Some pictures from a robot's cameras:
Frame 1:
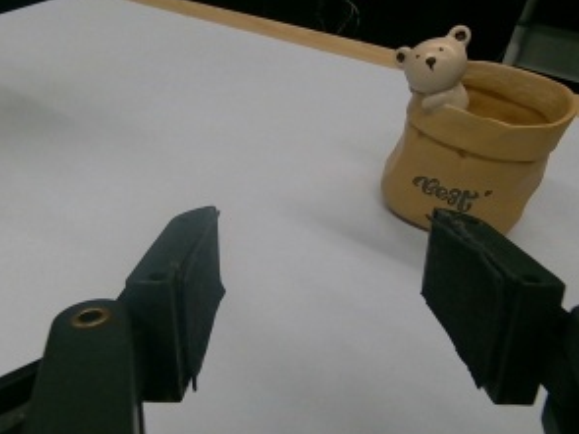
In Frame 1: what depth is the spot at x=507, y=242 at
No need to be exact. 85 millimeters
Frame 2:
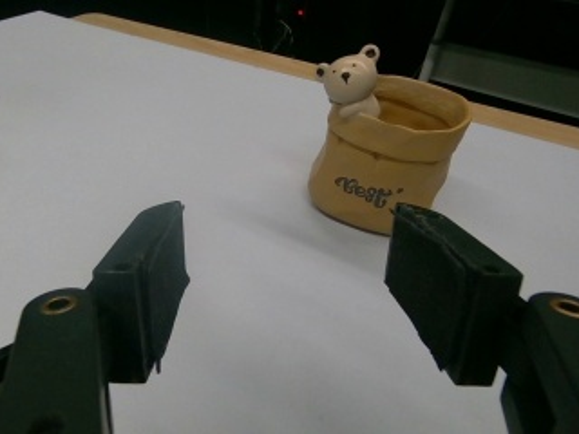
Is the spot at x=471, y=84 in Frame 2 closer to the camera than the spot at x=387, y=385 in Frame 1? no
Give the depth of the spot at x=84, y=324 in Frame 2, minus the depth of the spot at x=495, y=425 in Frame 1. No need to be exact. -109 millimeters
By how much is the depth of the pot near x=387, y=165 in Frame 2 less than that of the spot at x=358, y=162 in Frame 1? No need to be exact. 81 millimeters
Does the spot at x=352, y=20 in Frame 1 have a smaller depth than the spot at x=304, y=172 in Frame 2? no
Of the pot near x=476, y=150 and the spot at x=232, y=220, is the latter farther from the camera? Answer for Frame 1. yes
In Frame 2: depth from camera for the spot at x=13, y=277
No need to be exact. 209 millimeters
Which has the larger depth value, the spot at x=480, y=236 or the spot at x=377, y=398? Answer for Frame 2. the spot at x=480, y=236
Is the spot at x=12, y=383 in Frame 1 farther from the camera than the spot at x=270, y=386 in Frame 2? no
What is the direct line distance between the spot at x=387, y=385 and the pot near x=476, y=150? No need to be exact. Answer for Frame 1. 116 millimeters
